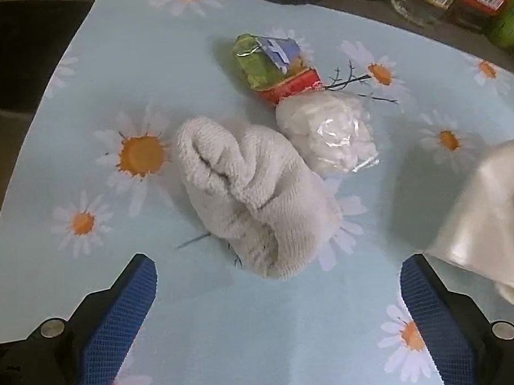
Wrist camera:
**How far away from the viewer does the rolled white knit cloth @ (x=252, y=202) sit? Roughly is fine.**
14 centimeters.

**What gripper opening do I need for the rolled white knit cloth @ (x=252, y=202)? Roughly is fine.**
6 centimeters.

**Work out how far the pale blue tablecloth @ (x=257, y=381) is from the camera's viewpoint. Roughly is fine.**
15 centimeters.

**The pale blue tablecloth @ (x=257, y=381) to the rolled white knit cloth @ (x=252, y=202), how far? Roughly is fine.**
10 centimeters.

